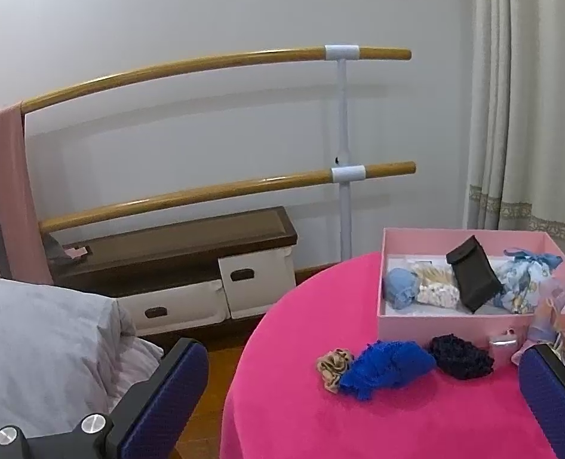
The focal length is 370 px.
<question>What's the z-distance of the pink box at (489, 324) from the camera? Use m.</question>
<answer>roughly 0.38 m</answer>
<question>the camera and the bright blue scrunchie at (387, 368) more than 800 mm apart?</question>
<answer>nope</answer>
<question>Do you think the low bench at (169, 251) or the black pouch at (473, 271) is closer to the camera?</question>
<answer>the black pouch</answer>
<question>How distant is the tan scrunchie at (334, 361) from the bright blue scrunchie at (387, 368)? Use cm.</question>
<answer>roughly 6 cm</answer>
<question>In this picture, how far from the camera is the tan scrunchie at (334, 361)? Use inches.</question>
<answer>roughly 16 in</answer>
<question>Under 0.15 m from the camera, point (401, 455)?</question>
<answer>nope</answer>
